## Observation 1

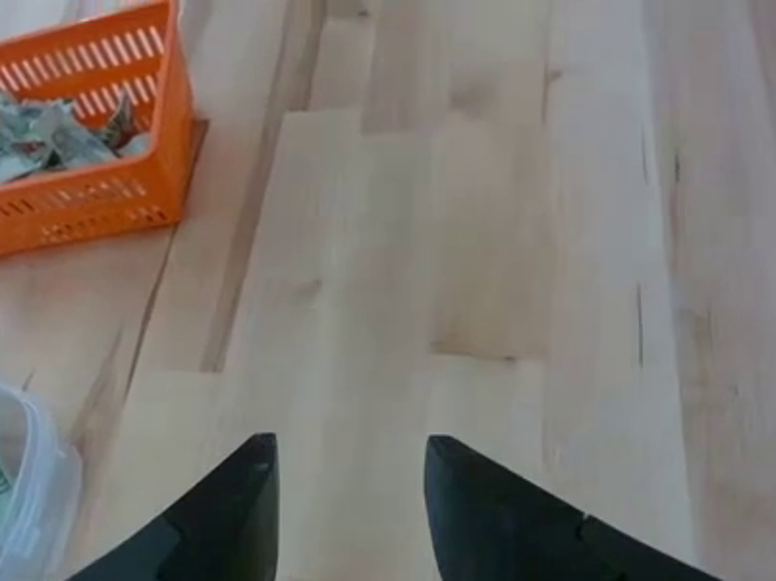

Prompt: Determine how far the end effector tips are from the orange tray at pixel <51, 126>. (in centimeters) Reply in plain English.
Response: Close to 31.0 cm.

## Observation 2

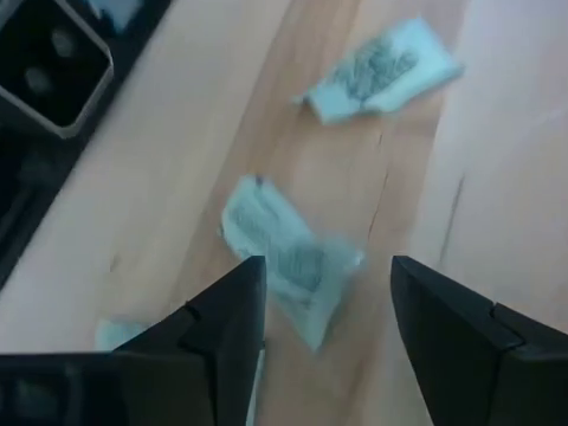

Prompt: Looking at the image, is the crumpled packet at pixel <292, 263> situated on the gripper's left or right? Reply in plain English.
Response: Left for the crumpled packet at pixel <292, 263>.

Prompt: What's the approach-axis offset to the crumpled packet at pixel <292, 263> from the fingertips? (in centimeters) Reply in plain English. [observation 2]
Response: 1.4 cm or so.

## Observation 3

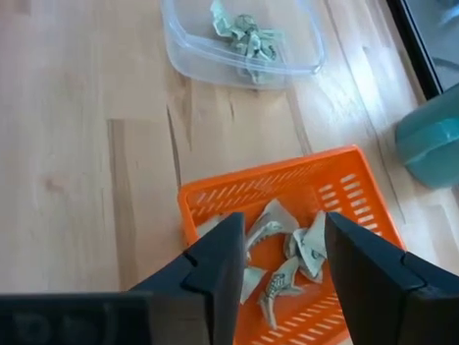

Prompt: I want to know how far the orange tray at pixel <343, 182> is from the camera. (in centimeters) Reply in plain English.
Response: Close to 26.3 cm.

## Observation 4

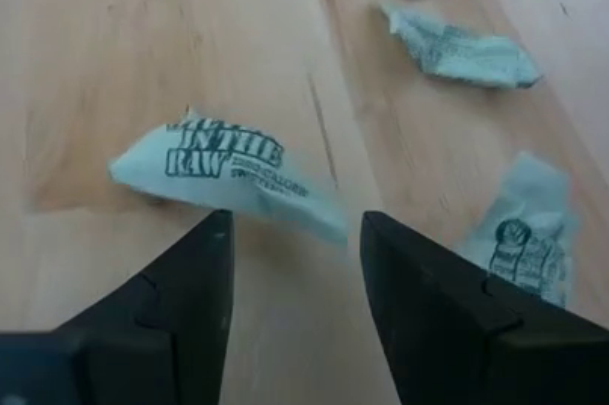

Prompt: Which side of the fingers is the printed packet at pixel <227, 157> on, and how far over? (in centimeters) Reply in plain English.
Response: Around 1.6 cm left.

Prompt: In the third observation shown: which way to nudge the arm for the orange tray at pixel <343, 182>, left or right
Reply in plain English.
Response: That's right.

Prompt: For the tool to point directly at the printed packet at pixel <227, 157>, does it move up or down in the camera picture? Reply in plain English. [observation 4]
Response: Up, toward the printed packet at pixel <227, 157>.

